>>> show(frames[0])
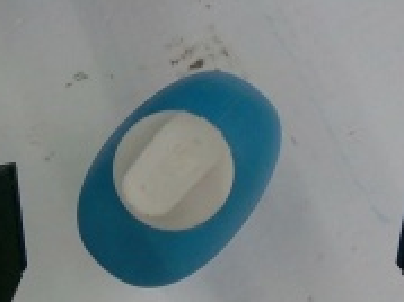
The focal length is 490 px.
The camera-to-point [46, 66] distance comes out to 0.331 meters.
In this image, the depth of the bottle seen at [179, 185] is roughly 0.130 meters.
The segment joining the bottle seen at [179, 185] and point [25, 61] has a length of 0.242 meters.
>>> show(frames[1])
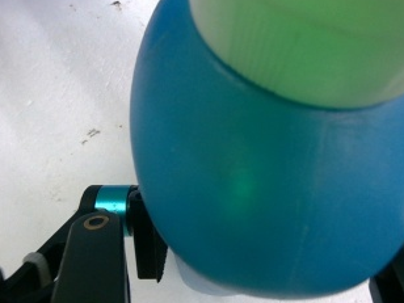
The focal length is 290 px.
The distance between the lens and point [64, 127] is 0.222 meters.
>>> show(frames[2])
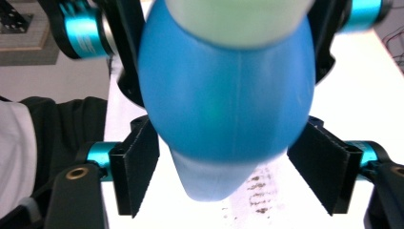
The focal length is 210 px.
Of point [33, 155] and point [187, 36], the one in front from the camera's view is point [187, 36].
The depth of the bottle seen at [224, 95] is 0.049 meters.
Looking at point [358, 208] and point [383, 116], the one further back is point [383, 116].
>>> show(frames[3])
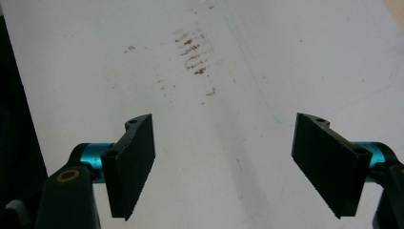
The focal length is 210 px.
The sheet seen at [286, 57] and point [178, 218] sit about 0.247 meters from each other.
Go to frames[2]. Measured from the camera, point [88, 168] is 0.061 meters away.
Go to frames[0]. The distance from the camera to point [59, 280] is 0.302 meters.
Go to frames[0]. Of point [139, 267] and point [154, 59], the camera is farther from point [154, 59].
